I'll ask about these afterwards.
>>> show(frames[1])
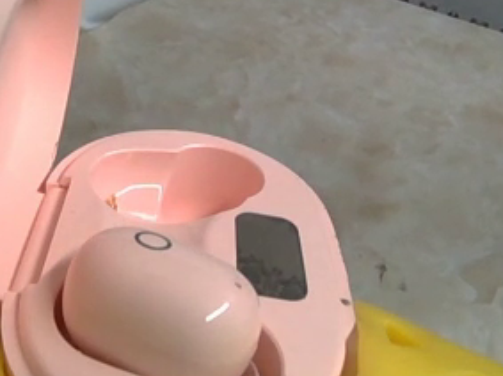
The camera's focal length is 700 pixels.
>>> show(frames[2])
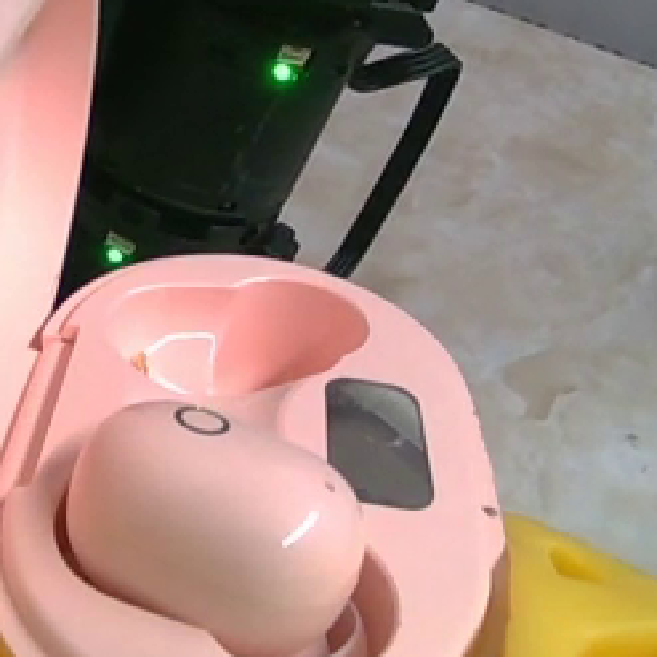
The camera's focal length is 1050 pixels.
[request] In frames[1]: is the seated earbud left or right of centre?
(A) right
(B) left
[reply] (B) left
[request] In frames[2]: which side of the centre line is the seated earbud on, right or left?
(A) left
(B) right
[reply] (A) left
